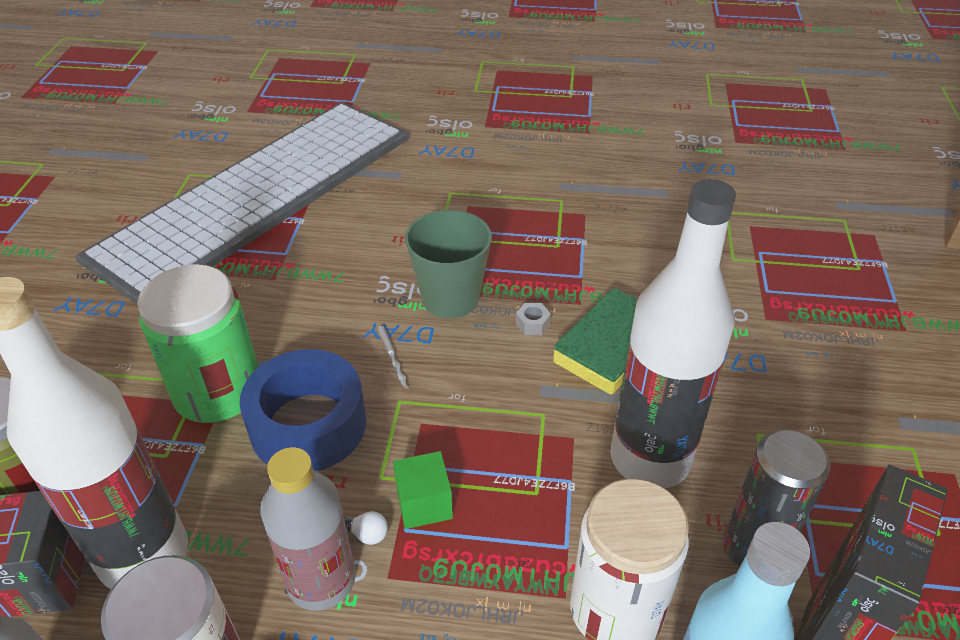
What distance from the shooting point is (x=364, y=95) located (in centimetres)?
124.7

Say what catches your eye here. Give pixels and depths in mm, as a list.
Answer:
- bottle (307, 532): 598 mm

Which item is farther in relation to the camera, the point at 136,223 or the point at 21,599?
the point at 136,223

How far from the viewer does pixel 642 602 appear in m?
0.59

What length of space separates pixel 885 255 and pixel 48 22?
135.5 cm

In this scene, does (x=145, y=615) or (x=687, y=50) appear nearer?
(x=145, y=615)

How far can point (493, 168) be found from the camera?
43.81 inches

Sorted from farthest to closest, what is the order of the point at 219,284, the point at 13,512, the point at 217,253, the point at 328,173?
the point at 328,173, the point at 217,253, the point at 219,284, the point at 13,512

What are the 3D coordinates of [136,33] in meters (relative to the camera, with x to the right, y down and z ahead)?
(-0.571, -0.476, 1.391)

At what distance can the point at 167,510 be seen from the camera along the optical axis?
67.1cm

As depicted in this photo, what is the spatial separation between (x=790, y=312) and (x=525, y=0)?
0.83 meters

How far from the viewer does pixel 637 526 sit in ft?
1.89

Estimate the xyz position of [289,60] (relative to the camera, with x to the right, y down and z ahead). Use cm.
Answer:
(-30.1, -41.0, 132.4)

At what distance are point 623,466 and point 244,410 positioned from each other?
1.141 ft

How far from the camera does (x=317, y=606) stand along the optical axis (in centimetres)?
67.1

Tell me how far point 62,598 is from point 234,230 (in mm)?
469

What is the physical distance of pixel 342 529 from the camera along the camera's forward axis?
2.083 ft

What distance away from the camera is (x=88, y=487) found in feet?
1.92
